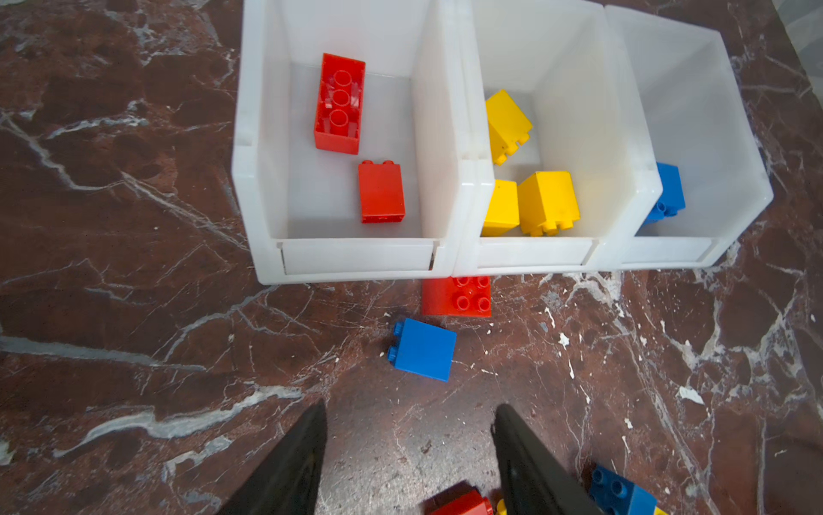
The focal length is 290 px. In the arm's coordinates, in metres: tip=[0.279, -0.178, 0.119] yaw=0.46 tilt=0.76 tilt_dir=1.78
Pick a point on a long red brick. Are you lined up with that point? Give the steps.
Long red brick: at (339, 103)
Where the gripper would land if lowered vertically: (369, 378)
Error right in the image ≈ -0.030 m
Error up in the image ≈ 0.185 m
Image right, in the arm's axes = (cos(yaw), sin(yaw)) = (cos(0.46), sin(0.46)) = (0.896, 0.444)
Image up, in the arm's axes = (-sin(yaw), cos(yaw)) = (-0.444, 0.896)
Move = error right × image right + error up × image up = -0.030 × (0.896, 0.444) + 0.185 × (-0.444, 0.896) = (-0.109, 0.152) m
Target = tip + move = (0.279, -0.178) + (-0.109, 0.152) = (0.170, -0.026) m
Length of the move = √((-0.109)² + 0.152²) = 0.187 m
Lined up (within 0.02 m)? 0.187 ≥ 0.02, so no
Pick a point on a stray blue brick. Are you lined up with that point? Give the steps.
Stray blue brick: at (422, 350)
Where the gripper would land if lowered vertically: (369, 378)
Error right in the image ≈ 0.034 m
Error up in the image ≈ 0.017 m
Image right, in the arm's axes = (cos(yaw), sin(yaw)) = (cos(0.46), sin(0.46)) = (0.896, 0.444)
Image up, in the arm's axes = (-sin(yaw), cos(yaw)) = (-0.444, 0.896)
Move = error right × image right + error up × image up = 0.034 × (0.896, 0.444) + 0.017 × (-0.444, 0.896) = (0.023, 0.030) m
Target = tip + move = (0.279, -0.178) + (0.023, 0.030) = (0.302, -0.148) m
Length of the move = √(0.023² + 0.030²) = 0.038 m
Lined up (within 0.02 m)? 0.038 ≥ 0.02, so no
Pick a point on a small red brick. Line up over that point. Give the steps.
Small red brick: at (382, 191)
Where the gripper would land if lowered vertically: (369, 378)
Error right in the image ≈ 0.004 m
Error up in the image ≈ 0.122 m
Image right, in the arm's axes = (cos(yaw), sin(yaw)) = (cos(0.46), sin(0.46)) = (0.896, 0.444)
Image up, in the arm's axes = (-sin(yaw), cos(yaw)) = (-0.444, 0.896)
Move = error right × image right + error up × image up = 0.004 × (0.896, 0.444) + 0.122 × (-0.444, 0.896) = (-0.051, 0.111) m
Target = tip + move = (0.279, -0.178) + (-0.051, 0.111) = (0.228, -0.067) m
Length of the move = √((-0.051)² + 0.111²) = 0.122 m
Lined up already (within 0.02 m)? 0.122 ≥ 0.02, so no
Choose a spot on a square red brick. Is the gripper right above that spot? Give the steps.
Square red brick: at (463, 297)
Where the gripper would land if lowered vertically: (369, 378)
Error right in the image ≈ 0.062 m
Error up in the image ≈ 0.050 m
Image right, in the arm's axes = (cos(yaw), sin(yaw)) = (cos(0.46), sin(0.46)) = (0.896, 0.444)
Image up, in the arm's axes = (-sin(yaw), cos(yaw)) = (-0.444, 0.896)
Move = error right × image right + error up × image up = 0.062 × (0.896, 0.444) + 0.050 × (-0.444, 0.896) = (0.033, 0.072) m
Target = tip + move = (0.279, -0.178) + (0.033, 0.072) = (0.312, -0.106) m
Length of the move = √(0.033² + 0.072²) = 0.079 m
Lined up (within 0.02 m)? 0.079 ≥ 0.02, so no
